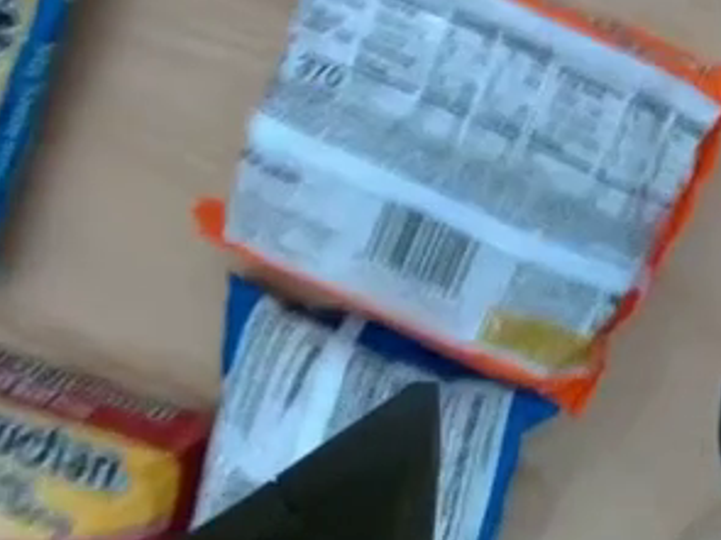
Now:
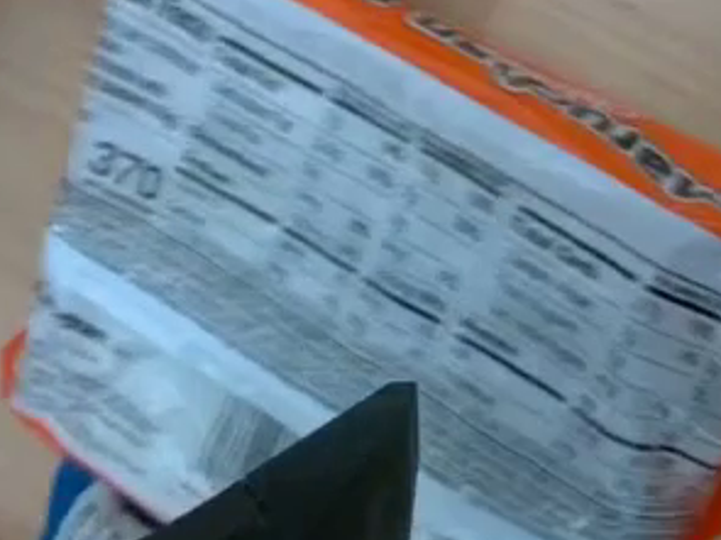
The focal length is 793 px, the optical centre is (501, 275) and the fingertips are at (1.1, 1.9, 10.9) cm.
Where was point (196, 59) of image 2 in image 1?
[363, 1]
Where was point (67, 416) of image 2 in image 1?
[269, 237]
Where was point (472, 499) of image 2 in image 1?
[542, 237]
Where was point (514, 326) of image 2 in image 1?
[559, 134]
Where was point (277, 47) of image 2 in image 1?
out of view
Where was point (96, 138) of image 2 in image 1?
[297, 53]
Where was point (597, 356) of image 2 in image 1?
[606, 142]
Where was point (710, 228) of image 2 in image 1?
[659, 68]
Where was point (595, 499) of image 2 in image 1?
[609, 225]
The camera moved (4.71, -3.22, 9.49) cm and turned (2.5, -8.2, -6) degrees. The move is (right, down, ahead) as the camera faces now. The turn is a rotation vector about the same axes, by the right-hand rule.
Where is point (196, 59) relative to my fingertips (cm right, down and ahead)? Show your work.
In image 1: (363, 1)
Lens distortion: small
Without the rotation = (363, 1) rotated by (-2.5, 8.2, 6) degrees = (505, 35)
Disparity in x = 505 − 196 = 309 px
Pixels from centre = 505 − 501 = 4 px
Depth = (focal length × move right − pixels from centre × move ahead) ÷ disparity = (793 × 4.71 − 4 × 9.49) ÷ 309 = (3735.03 − 37.96) ÷ 309 = 3697.07 ÷ 309 = 12.0 cm
Right of the camera = (x − centre x) × depth ÷ focal length = (196 − 501) × 12.0 ÷ 793 = -4.6 cm
Down from the camera = (y − centre y) × depth ÷ focal length = (59 − 275) × 12.0 ÷ 793 = -3.3 cm
Offset = (right, down, depth) − fingertips = (-4.6, -3.3, 12.0) − (1.1, 1.9, 10.9) = (-5.7, -5.2, 1.1) cm
Is that point where the fingertips would close? no
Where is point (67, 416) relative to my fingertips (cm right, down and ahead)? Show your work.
In image 1: (269, 237)
Lens distortion: small
Without the rotation = (269, 237) rotated by (-2.5, 8.2, 6) degrees = (391, 255)
Disparity in x = 391 − 67 = 324 px
Pixels from centre = 391 − 501 = -110 px
Depth = (focal length × move right − pixels from centre × move ahead) ÷ disparity = (793 × 4.71 − (-110) × 9.49) ÷ 324 = (3735.03 − (-1043.9)) ÷ 324 = 4778.93 ÷ 324 = 14.7 cm
Right of the camera = (x − centre x) × depth ÷ focal length = (67 − 501) × 14.7 ÷ 793 = -8.0 cm
Down from the camera = (y − centre y) × depth ÷ focal length = (416 − 275) × 14.7 ÷ 793 = 2.6 cm
Offset = (right, down, depth) − fingertips = (-8.0, 2.6, 14.7) − (1.1, 1.9, 10.9) = (-9.1, 0.7, 3.8) cm
Is that point where the fingertips would close? no
